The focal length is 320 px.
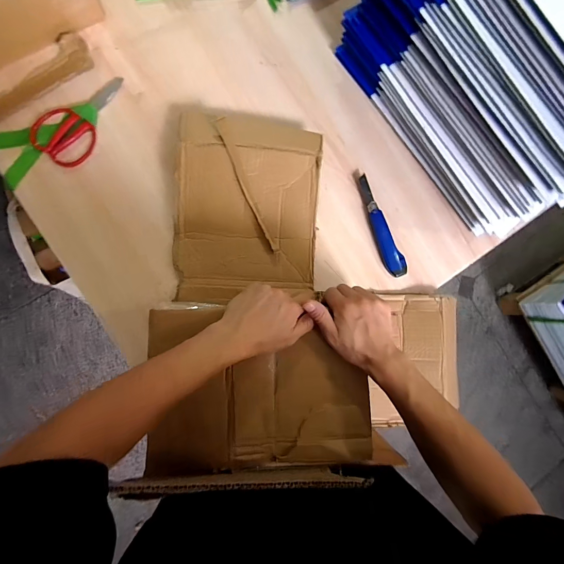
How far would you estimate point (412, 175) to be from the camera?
2.112ft

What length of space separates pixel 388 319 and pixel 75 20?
71.0cm

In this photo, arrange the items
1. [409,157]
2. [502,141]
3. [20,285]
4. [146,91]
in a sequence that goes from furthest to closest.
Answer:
1. [20,285]
2. [409,157]
3. [146,91]
4. [502,141]

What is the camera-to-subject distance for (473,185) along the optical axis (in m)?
0.584

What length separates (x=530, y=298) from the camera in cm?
134.8

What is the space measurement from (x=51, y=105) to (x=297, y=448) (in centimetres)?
69.0

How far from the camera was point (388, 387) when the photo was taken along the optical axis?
406 mm

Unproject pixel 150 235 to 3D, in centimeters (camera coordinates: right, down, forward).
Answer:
(-23.2, -8.1, 55.6)

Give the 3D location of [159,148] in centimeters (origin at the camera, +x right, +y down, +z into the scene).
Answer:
(-22.1, -24.2, 57.1)

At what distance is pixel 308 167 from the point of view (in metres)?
0.572

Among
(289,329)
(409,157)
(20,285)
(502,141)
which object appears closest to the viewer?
(289,329)

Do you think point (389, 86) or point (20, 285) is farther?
point (20, 285)

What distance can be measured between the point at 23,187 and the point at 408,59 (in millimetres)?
682

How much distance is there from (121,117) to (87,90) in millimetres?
79

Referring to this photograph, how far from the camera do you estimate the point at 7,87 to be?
1.774 ft

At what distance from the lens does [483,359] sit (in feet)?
4.804

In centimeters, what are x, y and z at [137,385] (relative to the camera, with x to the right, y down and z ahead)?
(-15.0, 10.8, 33.0)

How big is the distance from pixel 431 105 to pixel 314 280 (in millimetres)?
371

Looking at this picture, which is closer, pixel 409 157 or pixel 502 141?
pixel 502 141

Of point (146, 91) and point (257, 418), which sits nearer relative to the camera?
point (257, 418)

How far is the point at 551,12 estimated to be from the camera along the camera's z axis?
53.8cm

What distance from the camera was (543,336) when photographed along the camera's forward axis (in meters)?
1.360

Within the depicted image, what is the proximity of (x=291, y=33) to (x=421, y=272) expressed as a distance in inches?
21.32
